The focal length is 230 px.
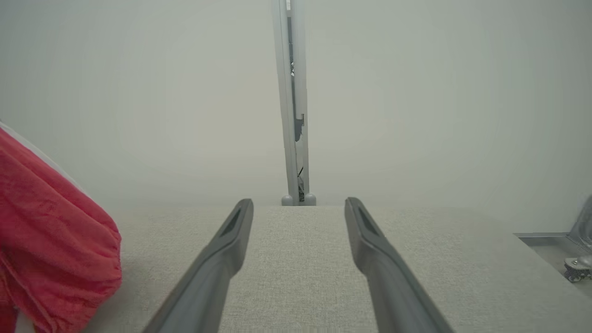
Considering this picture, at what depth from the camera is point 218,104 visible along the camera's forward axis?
655mm

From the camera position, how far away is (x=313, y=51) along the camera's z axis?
0.594m

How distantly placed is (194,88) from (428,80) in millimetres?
644

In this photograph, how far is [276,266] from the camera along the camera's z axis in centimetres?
30.5

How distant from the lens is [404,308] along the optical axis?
6.1cm

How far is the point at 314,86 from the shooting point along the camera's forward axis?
24.74 inches

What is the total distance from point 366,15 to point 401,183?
0.475 metres

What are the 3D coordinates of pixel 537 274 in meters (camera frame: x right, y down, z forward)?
(0.316, 0.118, 0.282)

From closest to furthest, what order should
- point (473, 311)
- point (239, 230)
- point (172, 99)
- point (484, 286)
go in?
point (239, 230) → point (473, 311) → point (484, 286) → point (172, 99)

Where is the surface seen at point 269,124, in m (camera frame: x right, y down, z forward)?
(-0.080, -0.178, 0.671)

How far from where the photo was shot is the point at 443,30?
21.67 inches

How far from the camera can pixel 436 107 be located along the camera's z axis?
62.3 centimetres

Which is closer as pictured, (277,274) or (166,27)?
(277,274)

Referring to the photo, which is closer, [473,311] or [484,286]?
[473,311]

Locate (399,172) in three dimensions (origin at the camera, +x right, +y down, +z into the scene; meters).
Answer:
(0.323, -0.037, 0.706)

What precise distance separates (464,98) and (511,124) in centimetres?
16.6

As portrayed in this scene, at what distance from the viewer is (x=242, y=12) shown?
1.852 ft

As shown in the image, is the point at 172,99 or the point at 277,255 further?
the point at 172,99

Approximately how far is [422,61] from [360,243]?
675 millimetres

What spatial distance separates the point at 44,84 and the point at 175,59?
420 millimetres

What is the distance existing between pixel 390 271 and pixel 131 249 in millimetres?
404

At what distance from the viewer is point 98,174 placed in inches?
29.52

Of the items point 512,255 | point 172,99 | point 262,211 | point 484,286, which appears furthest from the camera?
point 172,99
